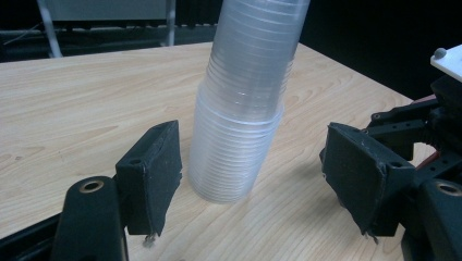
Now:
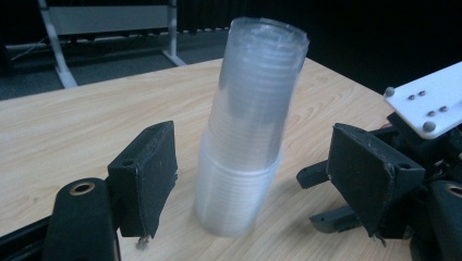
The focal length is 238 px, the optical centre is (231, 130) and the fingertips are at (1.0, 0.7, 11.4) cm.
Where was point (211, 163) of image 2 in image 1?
[208, 113]
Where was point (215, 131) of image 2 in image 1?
[212, 83]
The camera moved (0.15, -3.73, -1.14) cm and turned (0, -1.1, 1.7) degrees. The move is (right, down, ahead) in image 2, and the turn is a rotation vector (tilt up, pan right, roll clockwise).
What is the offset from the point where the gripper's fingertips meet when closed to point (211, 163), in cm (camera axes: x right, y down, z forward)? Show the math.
In image 1: (208, 113)
Lens distortion: small
With the camera's turn undone = (208, 113) rotated by (0, 1.1, -1.7) degrees = (212, 114)
Disparity in y = 114 - 163 = -49 px
Pixels from centre = 114 - 130 = -16 px
Depth = (focal length * move down - pixels from centre * move ahead) / disparity = (238 * (-3.73) - (-16) * (-1.14)) / (-49) = (-887.74 - 18.24) / (-49) = -905.98 / (-49) = 18.5 cm
Right of the camera = (x - centre x) * depth / focal length = (211 - 231) * 18.5 / 238 = -1.6 cm
Down from the camera = (y - centre y) * depth / focal length = (163 - 130) * 18.5 / 238 = 2.6 cm
From the fingertips = (right, down, depth) - fingertips = (-1.6, 2.6, 18.5) - (1.0, 0.7, 11.4) = (-2.6, 1.9, 7.1) cm
Between the fingers? no
